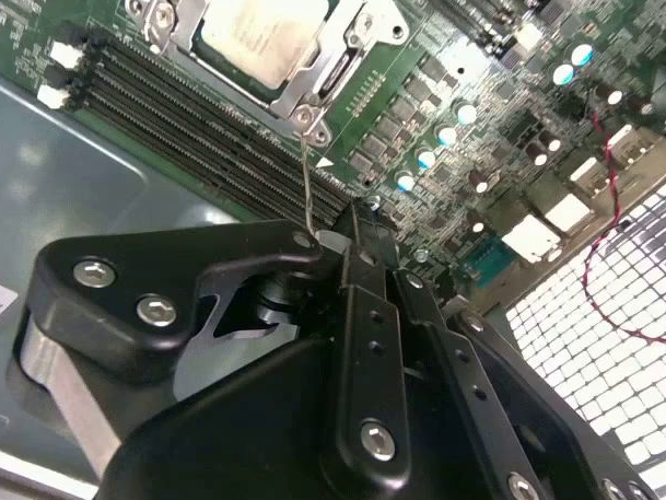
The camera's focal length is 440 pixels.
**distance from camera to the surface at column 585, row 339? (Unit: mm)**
Approximately 165 millimetres.

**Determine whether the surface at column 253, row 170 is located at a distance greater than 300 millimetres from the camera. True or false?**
False.

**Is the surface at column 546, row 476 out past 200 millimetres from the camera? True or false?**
False.

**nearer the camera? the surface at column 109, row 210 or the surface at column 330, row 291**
The surface at column 330, row 291.

